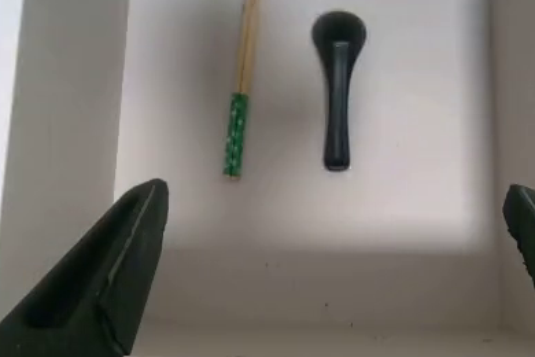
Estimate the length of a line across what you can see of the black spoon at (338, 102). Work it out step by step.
Physical size ≈ 13.4 cm
Endpoints: (338, 11), (338, 170)
Size in pixels = 170 - 11 = 159 px
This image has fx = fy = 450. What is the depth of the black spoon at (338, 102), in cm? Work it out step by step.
Depth = focal length × physical size / size in pixels = 450 × 13.4 / 159 = 37.9 cm
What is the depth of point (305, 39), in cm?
40.5
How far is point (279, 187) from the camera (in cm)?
39.8
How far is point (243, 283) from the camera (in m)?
0.382
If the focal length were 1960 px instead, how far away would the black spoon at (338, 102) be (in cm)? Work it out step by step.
Depth = focal length × physical size / size in pixels = 1960 × 13.4 / 159 = 165.2 cm
